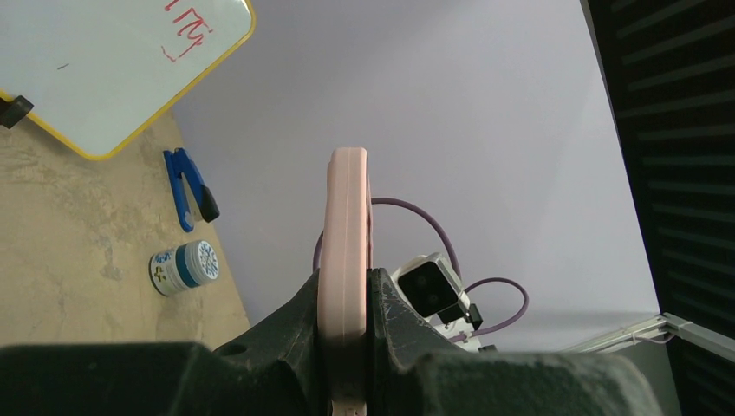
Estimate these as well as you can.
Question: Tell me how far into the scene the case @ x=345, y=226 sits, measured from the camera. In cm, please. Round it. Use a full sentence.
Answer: Along the camera's viewing axis, the case @ x=345, y=226 is 10 centimetres out.

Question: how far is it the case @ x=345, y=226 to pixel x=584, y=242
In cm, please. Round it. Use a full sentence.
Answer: From the case @ x=345, y=226 to pixel x=584, y=242 it is 91 centimetres.

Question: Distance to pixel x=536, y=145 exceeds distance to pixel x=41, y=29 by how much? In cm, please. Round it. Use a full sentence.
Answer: The additional distance from the camera to pixel x=536, y=145, beyond pixel x=41, y=29, is 50 centimetres.

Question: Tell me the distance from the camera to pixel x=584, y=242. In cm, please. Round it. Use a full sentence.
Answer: The distance from the camera to pixel x=584, y=242 is 86 centimetres.

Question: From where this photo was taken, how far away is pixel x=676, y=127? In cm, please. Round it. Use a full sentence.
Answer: The distance from the camera to pixel x=676, y=127 comes out to 196 centimetres.

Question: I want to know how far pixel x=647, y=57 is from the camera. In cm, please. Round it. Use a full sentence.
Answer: The range from the camera to pixel x=647, y=57 is 199 centimetres.

